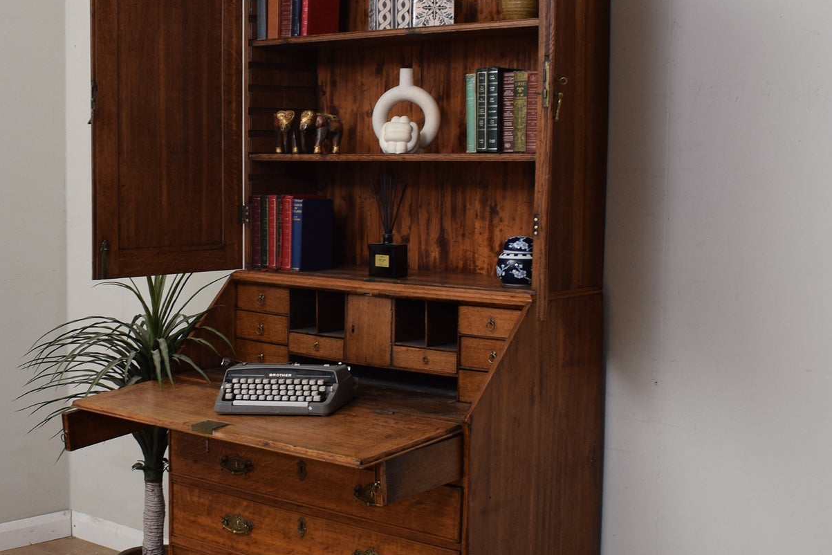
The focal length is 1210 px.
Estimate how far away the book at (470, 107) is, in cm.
317.4
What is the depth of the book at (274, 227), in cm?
361.3
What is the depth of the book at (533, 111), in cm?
310.0
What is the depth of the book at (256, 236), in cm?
365.0
